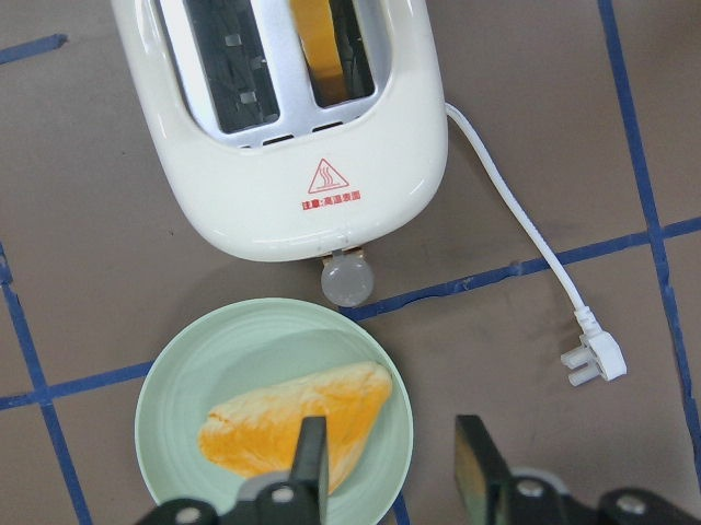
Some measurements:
**Question:** Find which of the loose plug at pixel <592, 361> and the spot at <322, 19> lies farther from the camera.
**Answer:** The loose plug at pixel <592, 361>

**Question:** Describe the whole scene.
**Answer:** A white two-slot toaster sits on a brown surface marked with lines of tape, and its cord ends in a plug lying to the right. Below it is a pale green plate holding an orange and cream piece that looks like bread. Two dark gripper fingers reach in from the bottom edge.

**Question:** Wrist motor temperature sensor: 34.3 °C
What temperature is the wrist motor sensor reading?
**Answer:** The wrist motor sensor reads 34.3 °C.

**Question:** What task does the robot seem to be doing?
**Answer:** Moving bread between toaster and plate

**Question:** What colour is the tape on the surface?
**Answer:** Blue

